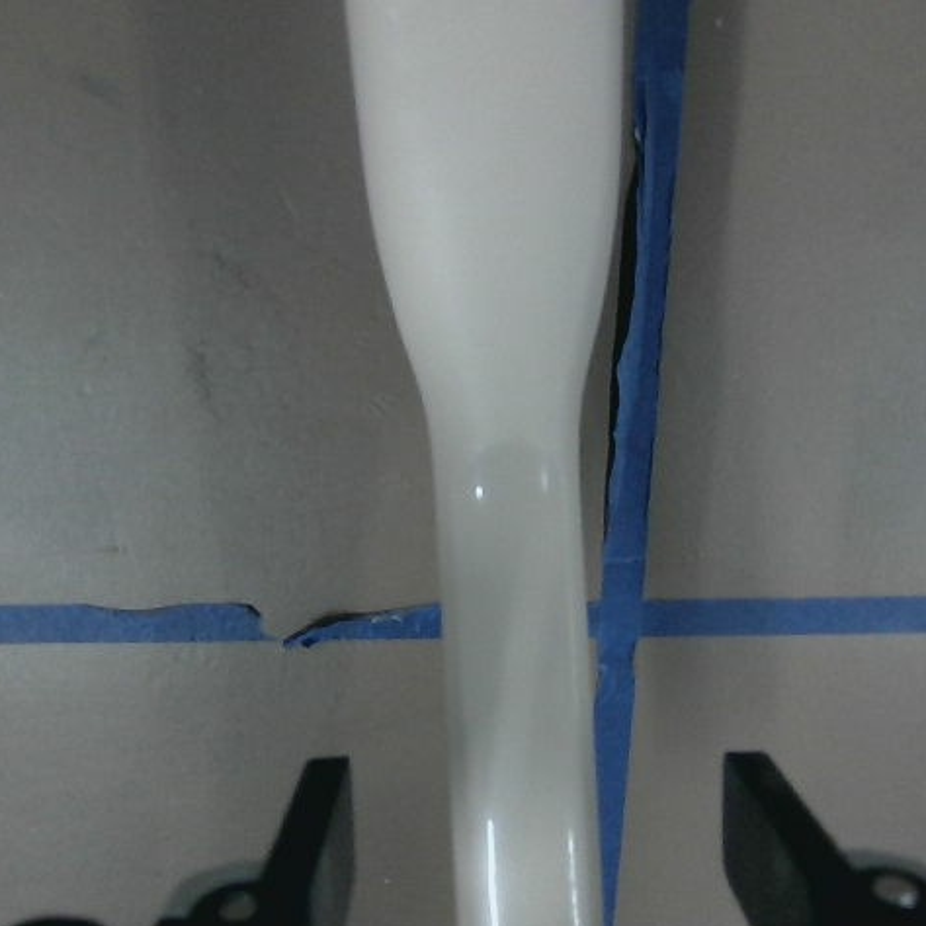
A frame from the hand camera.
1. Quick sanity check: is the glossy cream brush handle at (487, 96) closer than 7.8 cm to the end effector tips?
No
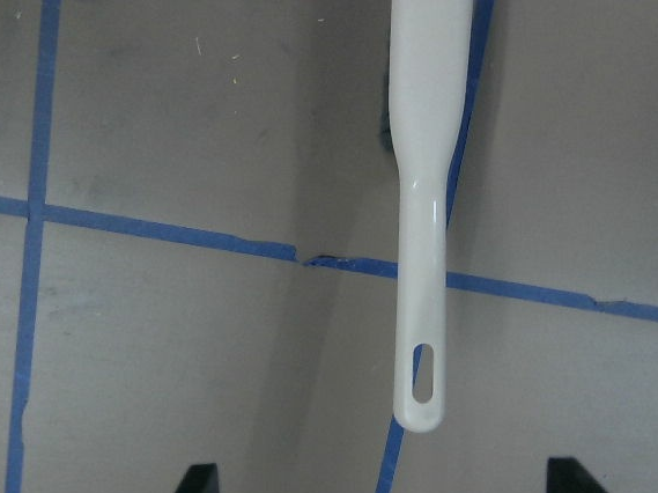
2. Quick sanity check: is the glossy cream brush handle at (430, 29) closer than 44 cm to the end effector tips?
Yes
